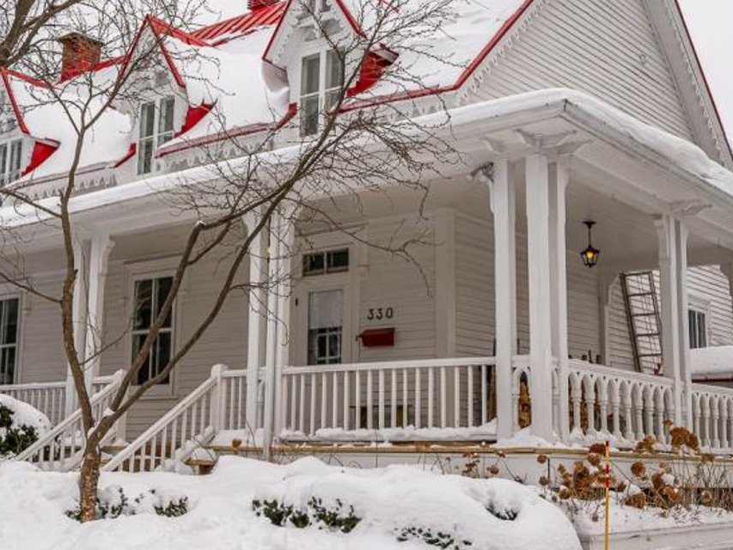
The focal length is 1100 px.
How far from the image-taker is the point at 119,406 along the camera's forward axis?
8.94m

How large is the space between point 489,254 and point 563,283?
3.80m

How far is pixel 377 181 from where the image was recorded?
1065cm

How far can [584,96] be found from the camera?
932 centimetres

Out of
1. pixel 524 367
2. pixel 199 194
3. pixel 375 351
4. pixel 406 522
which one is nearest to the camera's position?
pixel 406 522

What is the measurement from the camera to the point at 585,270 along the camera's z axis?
15.5 m

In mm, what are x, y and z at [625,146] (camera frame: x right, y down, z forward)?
(2230, -1113, 9791)

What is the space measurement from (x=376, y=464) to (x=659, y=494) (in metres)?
2.40

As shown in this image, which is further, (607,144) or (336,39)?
(336,39)

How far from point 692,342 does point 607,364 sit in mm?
3959

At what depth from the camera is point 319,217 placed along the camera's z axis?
12.7 meters

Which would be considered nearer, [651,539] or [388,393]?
[651,539]

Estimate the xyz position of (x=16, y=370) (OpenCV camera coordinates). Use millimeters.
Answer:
(-5509, 1513, 17036)

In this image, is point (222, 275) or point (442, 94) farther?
point (222, 275)

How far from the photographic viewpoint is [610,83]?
52.0 feet

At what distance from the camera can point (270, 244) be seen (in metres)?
11.2

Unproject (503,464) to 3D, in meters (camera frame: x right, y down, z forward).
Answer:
(1.12, 1.55, 9.19)

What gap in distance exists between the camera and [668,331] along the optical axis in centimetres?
1150

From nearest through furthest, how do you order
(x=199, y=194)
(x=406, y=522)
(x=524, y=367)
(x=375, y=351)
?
(x=406, y=522), (x=524, y=367), (x=199, y=194), (x=375, y=351)

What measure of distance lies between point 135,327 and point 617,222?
6755 mm

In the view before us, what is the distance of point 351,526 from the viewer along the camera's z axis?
775 centimetres

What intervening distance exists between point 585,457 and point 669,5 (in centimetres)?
968

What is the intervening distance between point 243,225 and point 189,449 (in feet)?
8.66
